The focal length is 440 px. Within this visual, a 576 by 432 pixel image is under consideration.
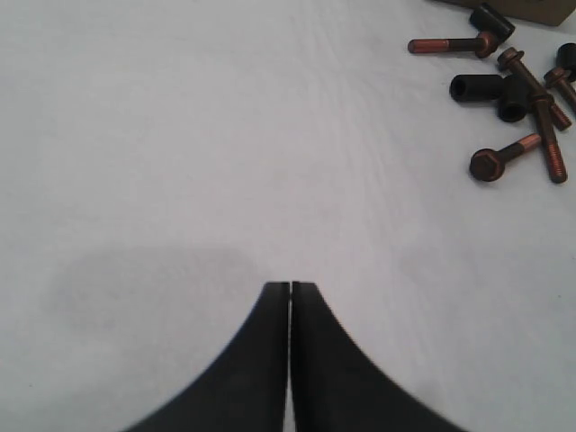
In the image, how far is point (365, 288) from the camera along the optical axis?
21.4cm

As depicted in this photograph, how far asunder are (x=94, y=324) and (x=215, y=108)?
130 mm

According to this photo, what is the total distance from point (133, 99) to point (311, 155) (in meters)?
0.100

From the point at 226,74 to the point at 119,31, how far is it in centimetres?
6.6

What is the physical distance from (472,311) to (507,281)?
0.033 m

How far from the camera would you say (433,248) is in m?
0.238

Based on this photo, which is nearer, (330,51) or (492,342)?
(492,342)

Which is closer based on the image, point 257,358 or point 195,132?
point 257,358

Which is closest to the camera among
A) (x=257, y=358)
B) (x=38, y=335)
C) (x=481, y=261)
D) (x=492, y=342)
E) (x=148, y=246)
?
(x=257, y=358)

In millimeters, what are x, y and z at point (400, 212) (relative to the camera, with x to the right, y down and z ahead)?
(62, 9, 245)

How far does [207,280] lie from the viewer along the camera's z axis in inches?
7.67

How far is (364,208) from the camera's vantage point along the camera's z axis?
240mm

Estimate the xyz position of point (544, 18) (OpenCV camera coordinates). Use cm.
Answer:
(22.8, -15.9, 40.1)

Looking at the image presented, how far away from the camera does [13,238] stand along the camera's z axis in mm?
182

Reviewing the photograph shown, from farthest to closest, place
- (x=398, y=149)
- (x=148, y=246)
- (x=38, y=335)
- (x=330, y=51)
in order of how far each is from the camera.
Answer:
(x=330, y=51), (x=398, y=149), (x=148, y=246), (x=38, y=335)

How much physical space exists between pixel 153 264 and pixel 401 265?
0.121 m

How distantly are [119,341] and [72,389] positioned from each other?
0.021m

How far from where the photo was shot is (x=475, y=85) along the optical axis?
30.8 cm

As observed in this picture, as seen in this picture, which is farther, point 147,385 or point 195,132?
point 195,132

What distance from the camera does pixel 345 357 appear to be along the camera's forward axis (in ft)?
0.262

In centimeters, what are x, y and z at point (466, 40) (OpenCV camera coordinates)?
(13.5, -11.9, 34.1)

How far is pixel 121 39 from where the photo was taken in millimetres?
259

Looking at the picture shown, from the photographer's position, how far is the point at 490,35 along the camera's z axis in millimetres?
345
